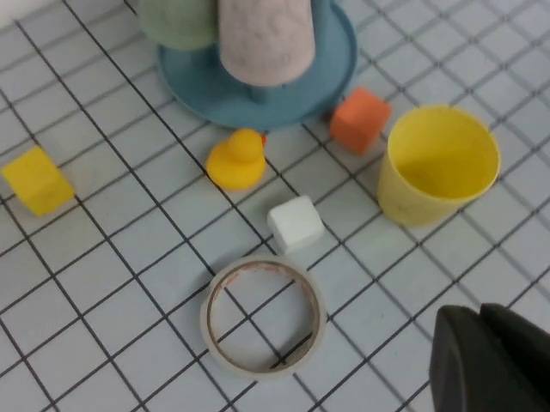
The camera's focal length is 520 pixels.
Which one is more distant from the lens: point 160,81 or point 330,288? Answer: Point 160,81
Which one is more distant from the lens: point 424,170 or point 36,348? Answer: Point 424,170
What distance is point 449,181 from the camera at (cm)? No need to be exact. Answer: About 44 cm
Quick one: depth of point 216,174 (cm)? No need to be exact. Answer: About 44 cm
If you stretched a string from point 36,348 straight to point 216,174, how long would it be (cm)? No need to be exact. Answer: About 19 cm
Point 55,366 and point 160,81: distance (cm)? No need to be exact. Answer: About 28 cm
